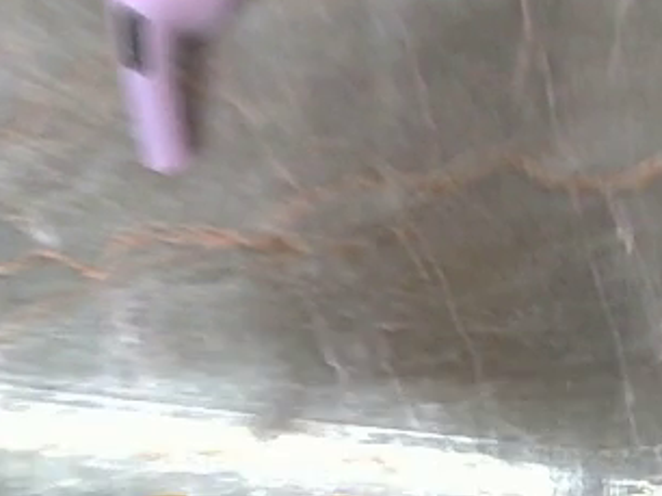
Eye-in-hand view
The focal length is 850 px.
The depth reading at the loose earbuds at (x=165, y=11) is 0.10 metres.
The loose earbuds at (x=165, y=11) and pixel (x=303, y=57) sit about 0.02 metres from each other.
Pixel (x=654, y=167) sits 0.11 metres from the camera.
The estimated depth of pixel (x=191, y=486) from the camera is 0.13 metres.
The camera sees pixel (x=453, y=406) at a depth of 0.12 metres.
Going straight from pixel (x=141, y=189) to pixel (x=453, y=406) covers 0.05 metres.
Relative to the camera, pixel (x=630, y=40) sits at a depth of 0.11 metres.
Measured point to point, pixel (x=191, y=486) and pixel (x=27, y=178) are 0.05 metres apart.
